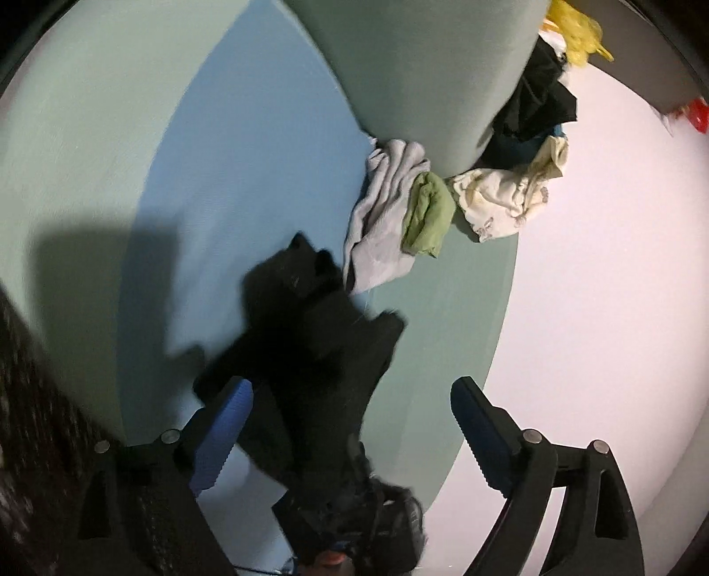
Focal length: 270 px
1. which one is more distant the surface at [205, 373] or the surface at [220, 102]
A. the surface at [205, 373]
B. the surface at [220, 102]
A.
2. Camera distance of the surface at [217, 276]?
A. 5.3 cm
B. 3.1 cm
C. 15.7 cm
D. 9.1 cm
C.
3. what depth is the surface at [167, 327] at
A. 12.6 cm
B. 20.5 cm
A.
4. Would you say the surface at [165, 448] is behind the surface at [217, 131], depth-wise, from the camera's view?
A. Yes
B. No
B.
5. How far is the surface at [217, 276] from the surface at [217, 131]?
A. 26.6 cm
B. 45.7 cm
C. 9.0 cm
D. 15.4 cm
C.
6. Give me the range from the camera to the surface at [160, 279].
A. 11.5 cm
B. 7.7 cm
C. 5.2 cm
A.
